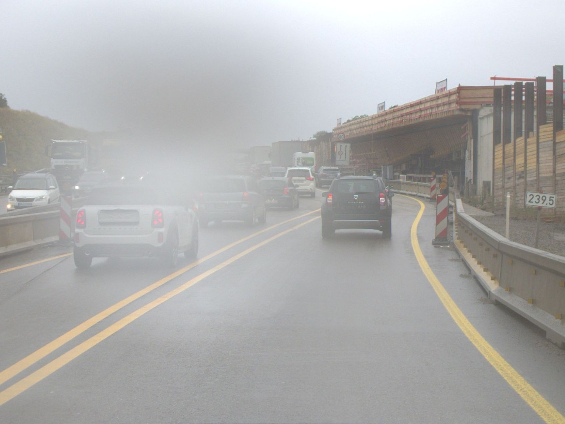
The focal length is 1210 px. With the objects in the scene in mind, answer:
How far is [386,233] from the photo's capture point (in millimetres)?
29139

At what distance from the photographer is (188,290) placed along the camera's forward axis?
1715 centimetres

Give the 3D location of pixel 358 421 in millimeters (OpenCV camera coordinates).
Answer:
(501, 1362, 7932)

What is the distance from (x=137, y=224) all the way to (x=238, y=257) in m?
3.68

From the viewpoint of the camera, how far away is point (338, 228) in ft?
99.6

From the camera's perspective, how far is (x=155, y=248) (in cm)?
2061

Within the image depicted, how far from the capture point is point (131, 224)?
20.6 m

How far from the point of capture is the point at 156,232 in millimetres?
20642

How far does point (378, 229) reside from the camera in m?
31.1

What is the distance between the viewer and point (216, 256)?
2451 cm

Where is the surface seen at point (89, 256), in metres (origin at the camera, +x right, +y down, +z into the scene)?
(-3.29, 0.75, 20.54)

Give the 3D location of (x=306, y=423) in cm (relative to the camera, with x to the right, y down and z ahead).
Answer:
(16, 136, 788)

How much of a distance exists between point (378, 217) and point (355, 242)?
82 centimetres

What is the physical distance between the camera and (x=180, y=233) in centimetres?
2073
